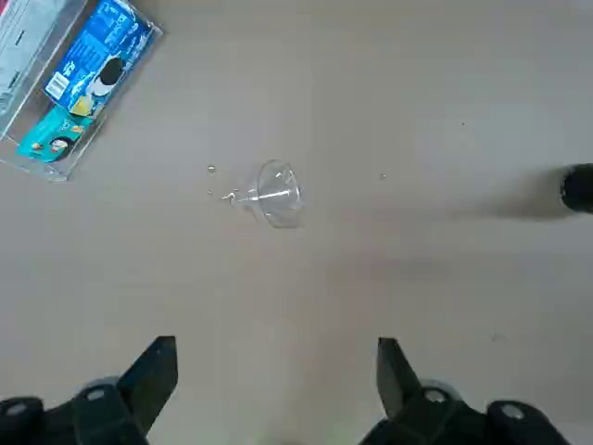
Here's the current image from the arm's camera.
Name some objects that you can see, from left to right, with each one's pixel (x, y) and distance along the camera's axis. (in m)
- clear plastic bin: [29, 104], 0.564 m
- blue packet: [113, 38], 0.535 m
- clear plastic funnel: [274, 196], 0.635 m

